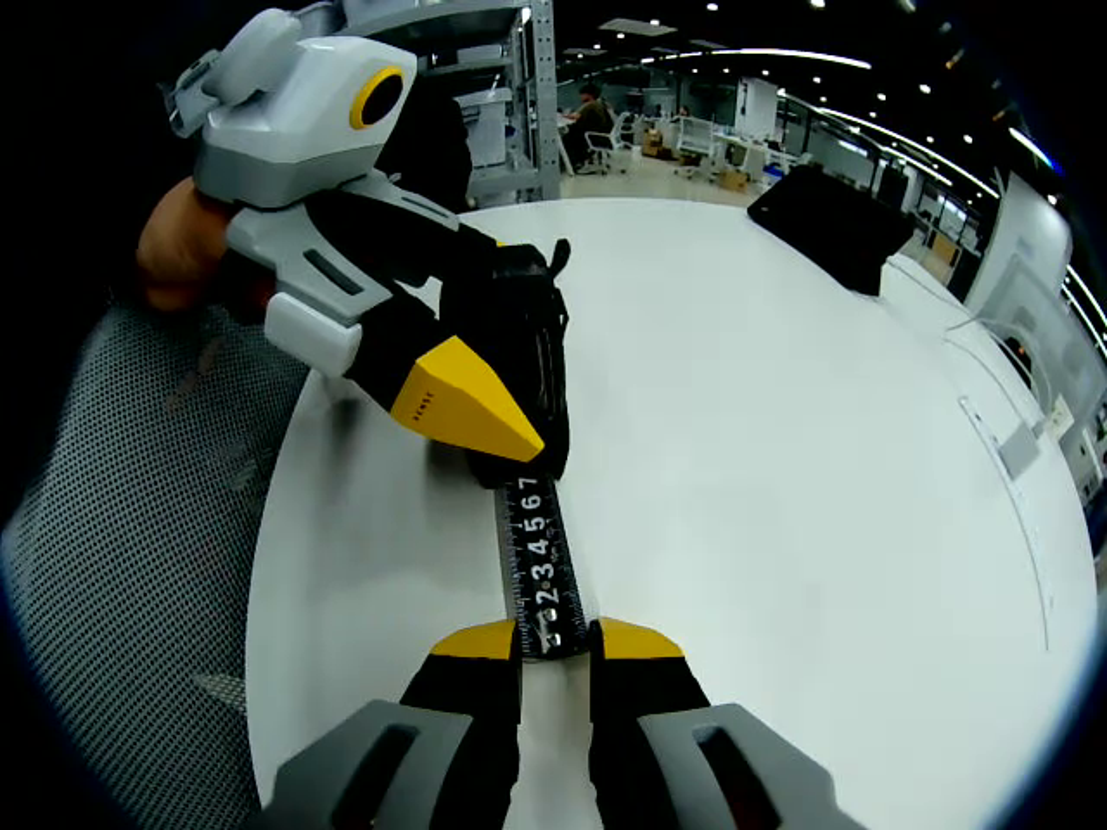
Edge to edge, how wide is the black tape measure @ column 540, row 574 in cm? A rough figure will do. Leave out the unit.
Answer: 2
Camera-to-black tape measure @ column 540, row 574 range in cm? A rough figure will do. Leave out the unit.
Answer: 12
